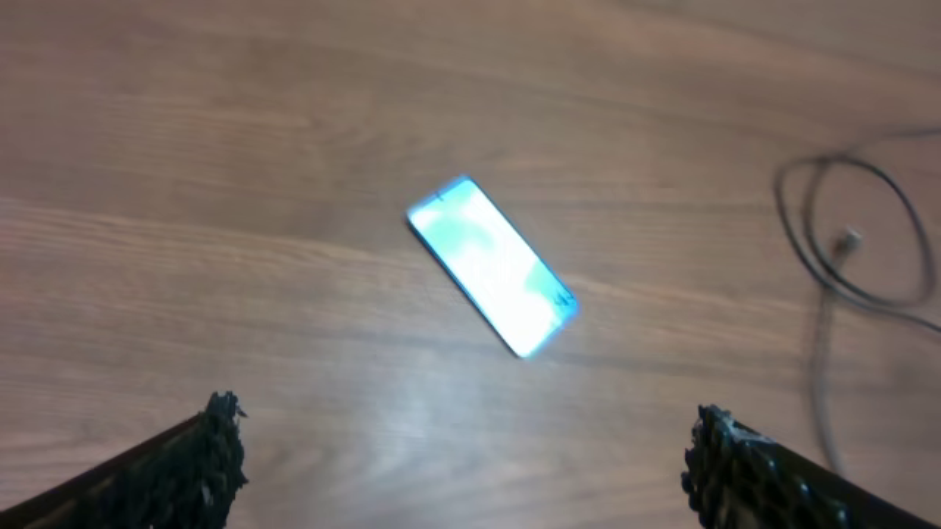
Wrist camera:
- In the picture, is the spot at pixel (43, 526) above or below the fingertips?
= below
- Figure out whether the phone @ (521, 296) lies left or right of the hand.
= right
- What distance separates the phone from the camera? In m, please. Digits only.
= 0.416
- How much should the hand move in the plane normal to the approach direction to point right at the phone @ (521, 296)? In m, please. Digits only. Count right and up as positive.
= (0.043, -0.135)
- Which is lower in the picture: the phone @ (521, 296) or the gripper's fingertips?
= the gripper's fingertips
